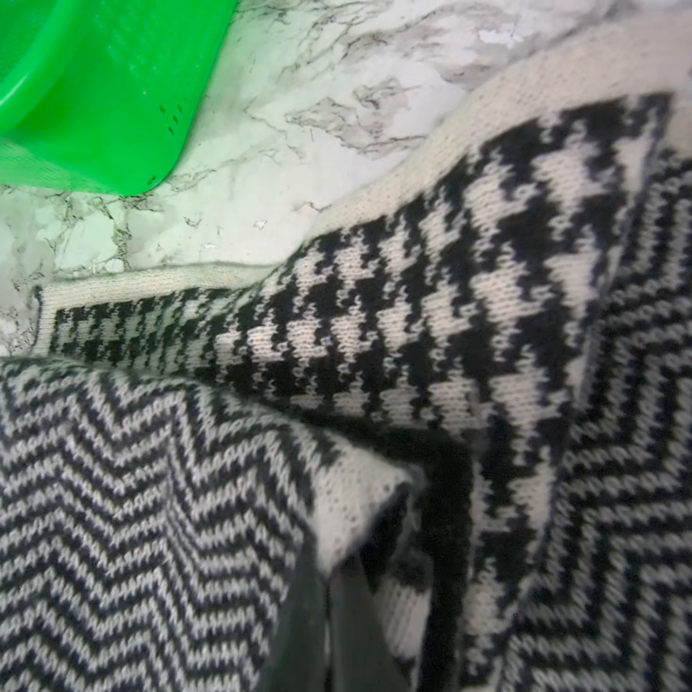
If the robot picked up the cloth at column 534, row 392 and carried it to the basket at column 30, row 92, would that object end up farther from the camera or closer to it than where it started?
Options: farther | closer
farther
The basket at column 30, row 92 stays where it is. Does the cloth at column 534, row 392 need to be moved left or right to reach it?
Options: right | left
left
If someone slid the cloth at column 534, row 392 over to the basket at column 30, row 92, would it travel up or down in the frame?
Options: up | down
up
